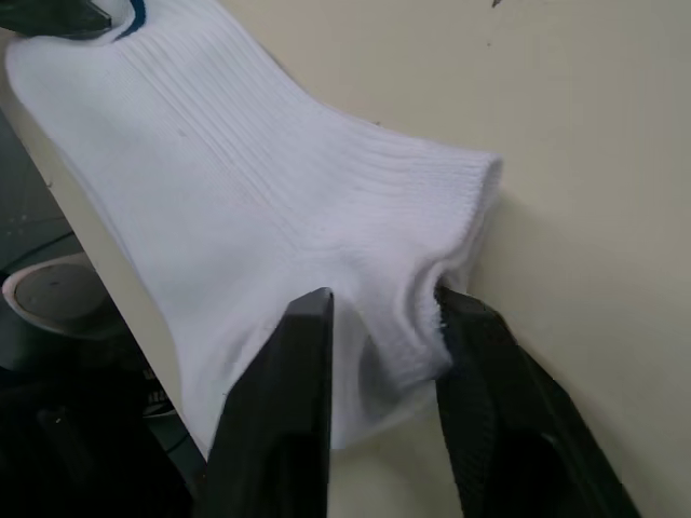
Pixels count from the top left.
the spot at (482,304) range from camera ... 0.077 metres
direct distance the spot at (457,153)–the spot at (136,229) ... 0.107 metres
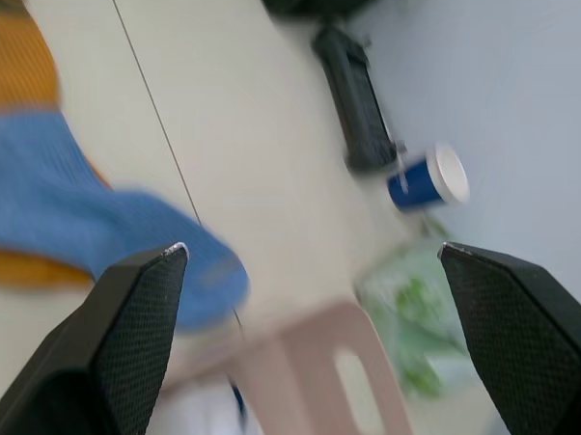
the spot at (181,199) range from camera ... 0.300 metres
direct distance the spot at (37,305)–the spot at (406,160) ... 0.495 metres
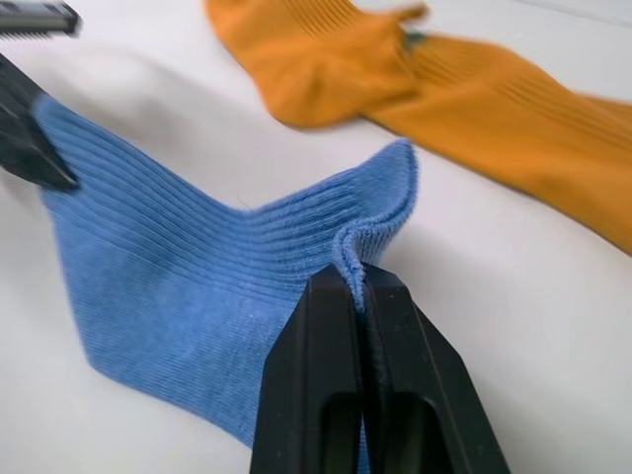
the spot at (5,195) range from camera ... 0.191 metres
direct distance the spot at (215,168)–the spot at (188,353) ... 0.093 metres
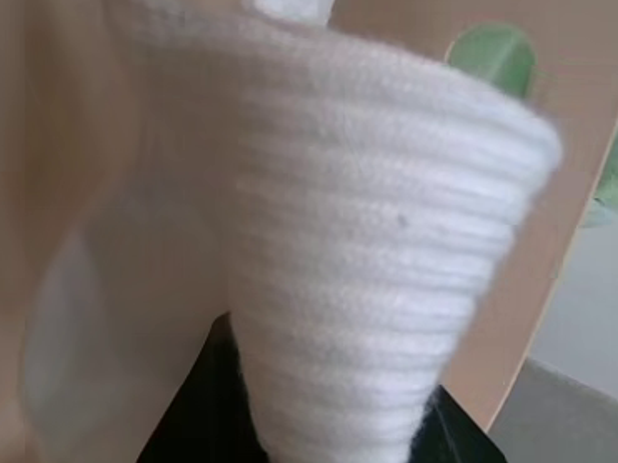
the spot at (147,448) range from camera ... 0.061 metres
direct distance the spot at (147,448)–the spot at (187,400) ... 0.006 metres
